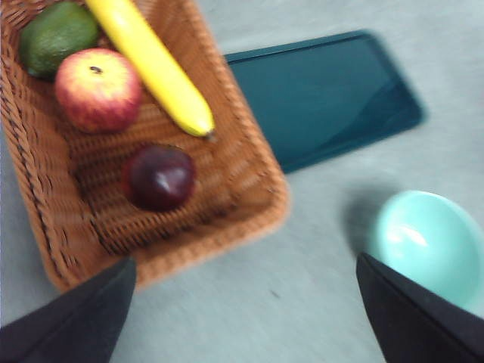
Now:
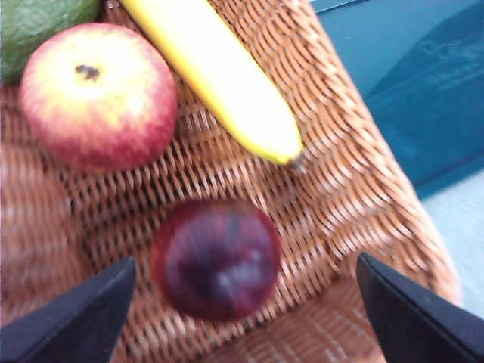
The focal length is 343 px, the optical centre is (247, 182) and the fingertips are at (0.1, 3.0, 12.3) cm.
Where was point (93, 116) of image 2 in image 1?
[97, 90]
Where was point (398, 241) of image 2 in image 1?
[263, 177]
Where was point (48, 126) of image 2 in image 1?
[72, 94]
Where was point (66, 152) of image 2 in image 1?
[79, 110]
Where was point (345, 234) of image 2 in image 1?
[240, 181]
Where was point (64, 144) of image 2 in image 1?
[79, 105]
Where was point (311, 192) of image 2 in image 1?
[222, 157]
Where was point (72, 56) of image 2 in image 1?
[88, 62]
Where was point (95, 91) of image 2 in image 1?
[99, 79]
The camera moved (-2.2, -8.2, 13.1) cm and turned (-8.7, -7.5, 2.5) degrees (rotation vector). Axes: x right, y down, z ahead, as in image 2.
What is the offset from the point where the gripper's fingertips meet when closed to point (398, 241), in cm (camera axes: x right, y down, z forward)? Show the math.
Same point in image 1: (263, 177)
Lens distortion: small
Without the rotation = (263, 177) rotated by (8.7, 7.5, -2.5) degrees = (308, 122)
Shift in y = 122 - 241 = -119 px
Pixels from centre = 122 - 182 = -60 px
Depth = (focal length · move down - pixels from centre · move ahead) / shift = (343 · (-8.2) - (-60) · 13.1) / (-119) = (-2812.6 - (-786)) / (-119) = -2026.6 / (-119) = 17.0 cm
Right of the camera = (x - centre x) · depth / focal length = (398 - 247) · 17.0 / 343 = 7.5 cm
Down from the camera = (y - centre y) · depth / focal length = (241 - 182) · 17.0 / 343 = 2.9 cm
From the fingertips = (right, down, depth) - fingertips = (7.5, 2.9, 17.0) - (0.1, 3.0, 12.3) = (7.4, -0.1, 4.7) cm
Would closing now pinch that exact spot? no
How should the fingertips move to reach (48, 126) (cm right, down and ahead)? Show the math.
Same point in image 1: (72, 94)
Lens distortion: small
Without the rotation = (72, 94) rotated by (8.7, 7.5, -2.5) degrees = (114, 50)
Shift in y = 50 - 126 = -76 px
Pixels from centre = 50 - 182 = -132 px
Depth = (focal length · move down - pixels from centre · move ahead) / shift = (343 · (-8.2) - (-132) · 13.1) / (-76) = (-2812.6 - (-1729.2)) / (-76) = -1083.4 / (-76) = 14.3 cm
Right of the camera = (x - centre x) · depth / focal length = (48 - 247) · 14.3 / 343 = -8.3 cm
Down from the camera = (y - centre y) · depth / focal length = (126 - 182) · 14.3 / 343 = -2.3 cm
From the fingertips = (right, down, depth) - fingertips = (-8.3, -2.3, 14.3) - (0.1, 3.0, 12.3) = (-8.4, -5.3, 2.0) cm
Would closing now pinch that exact spot? no
